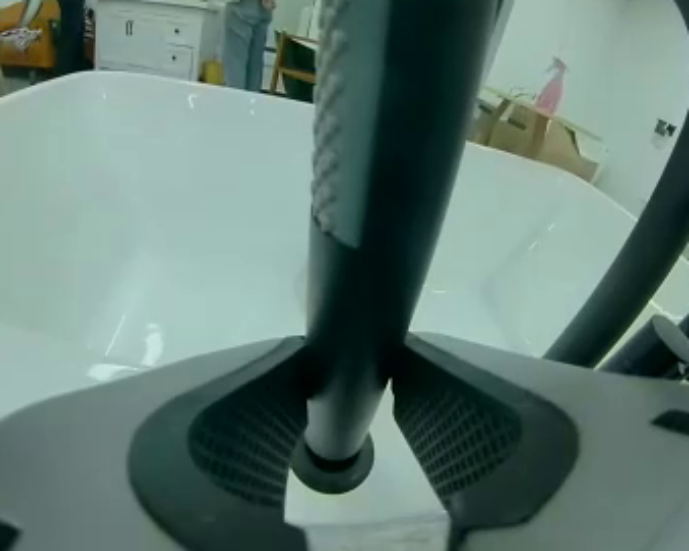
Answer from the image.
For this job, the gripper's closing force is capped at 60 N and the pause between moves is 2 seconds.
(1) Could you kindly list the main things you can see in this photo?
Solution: I can see a large white basin, a dark pole-like tool, parts of the gripper, a white cabinet, a pink bottle, a cardboard box and a person's legs.
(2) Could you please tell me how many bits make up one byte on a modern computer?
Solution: Eight bits.
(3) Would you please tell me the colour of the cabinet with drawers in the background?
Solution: The cabinet is white.
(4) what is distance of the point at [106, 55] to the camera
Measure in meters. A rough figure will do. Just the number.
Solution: 1.65
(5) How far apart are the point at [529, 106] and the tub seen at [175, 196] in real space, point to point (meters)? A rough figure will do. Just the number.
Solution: 1.05
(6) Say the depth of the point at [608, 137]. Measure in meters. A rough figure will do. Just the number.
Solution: 2.51
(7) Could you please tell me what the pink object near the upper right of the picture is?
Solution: It looks like a spray bottle.
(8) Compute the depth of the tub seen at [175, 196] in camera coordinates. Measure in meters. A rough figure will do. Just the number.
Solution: 0.67
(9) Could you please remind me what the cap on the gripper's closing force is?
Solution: 60 N.
